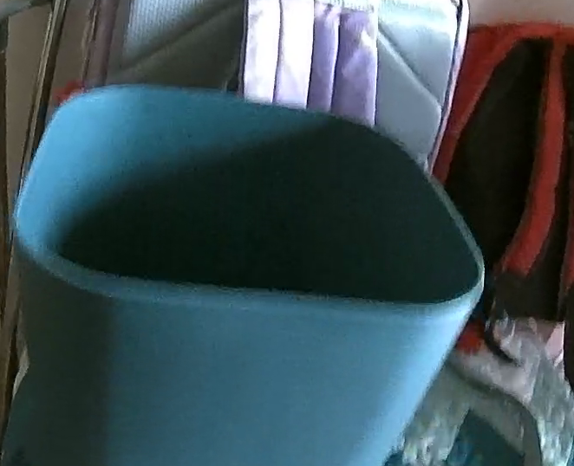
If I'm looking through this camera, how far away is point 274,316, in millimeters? 243 millimeters
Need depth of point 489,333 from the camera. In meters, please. 0.707 meters
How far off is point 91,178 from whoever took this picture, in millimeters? 415 millimeters
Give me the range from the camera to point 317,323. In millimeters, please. 248 millimeters
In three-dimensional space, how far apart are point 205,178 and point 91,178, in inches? 3.1 inches
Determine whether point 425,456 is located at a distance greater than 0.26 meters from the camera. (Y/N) Y
